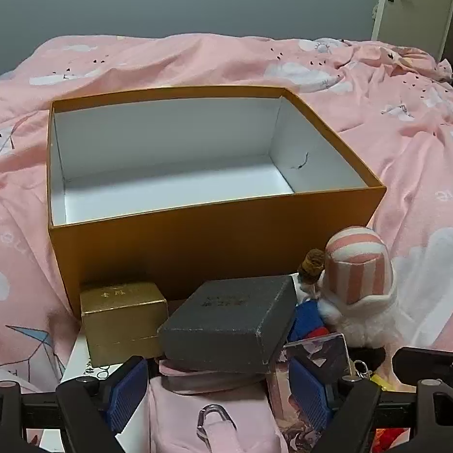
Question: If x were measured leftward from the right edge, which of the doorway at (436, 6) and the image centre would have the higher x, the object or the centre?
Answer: the centre

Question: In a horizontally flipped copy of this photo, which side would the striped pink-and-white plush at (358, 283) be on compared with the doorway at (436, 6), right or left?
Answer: right

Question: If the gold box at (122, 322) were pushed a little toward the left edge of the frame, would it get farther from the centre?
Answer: yes

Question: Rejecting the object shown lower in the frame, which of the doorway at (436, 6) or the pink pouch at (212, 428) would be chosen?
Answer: the doorway

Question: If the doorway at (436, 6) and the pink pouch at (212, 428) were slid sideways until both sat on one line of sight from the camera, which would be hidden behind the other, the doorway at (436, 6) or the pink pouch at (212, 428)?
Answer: the doorway

